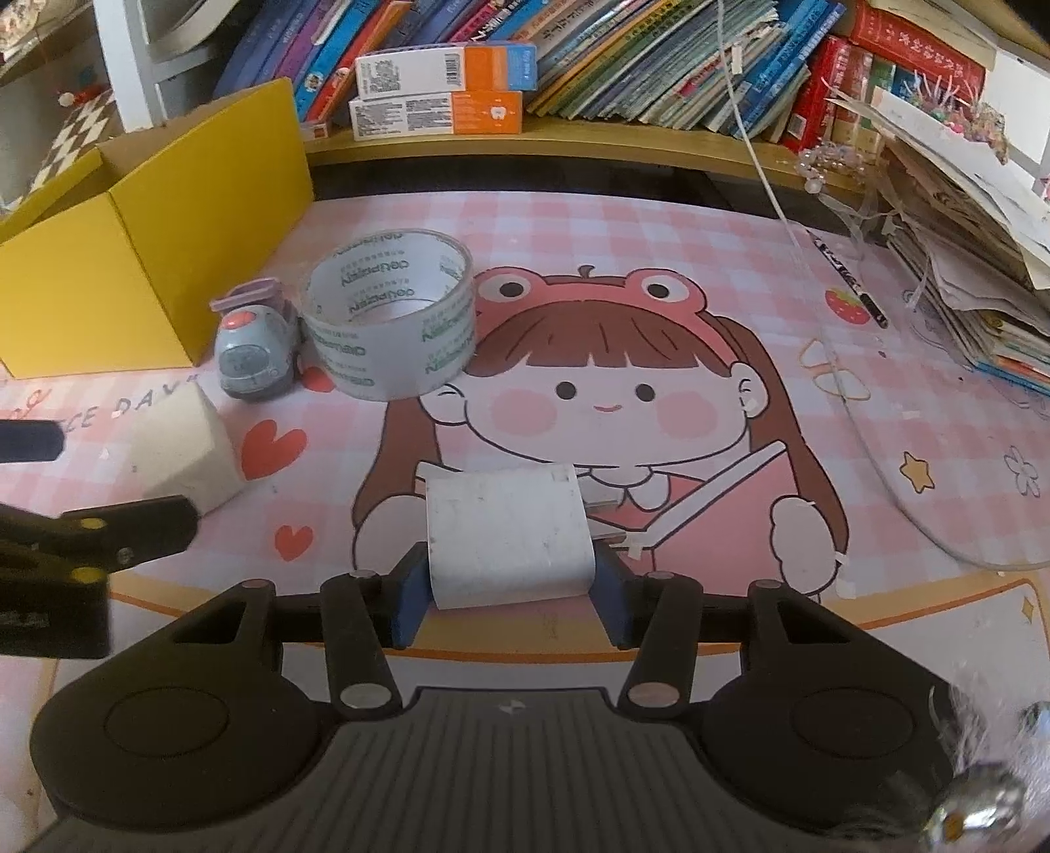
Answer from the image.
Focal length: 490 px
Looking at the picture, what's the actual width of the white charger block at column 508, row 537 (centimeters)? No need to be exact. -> 4cm.
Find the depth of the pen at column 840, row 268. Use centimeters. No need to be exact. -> 30cm.
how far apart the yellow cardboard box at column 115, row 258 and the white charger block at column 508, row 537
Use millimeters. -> 235mm.
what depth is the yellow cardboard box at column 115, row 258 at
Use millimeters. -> 175mm.
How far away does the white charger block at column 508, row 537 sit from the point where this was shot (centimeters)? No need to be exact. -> 13cm.
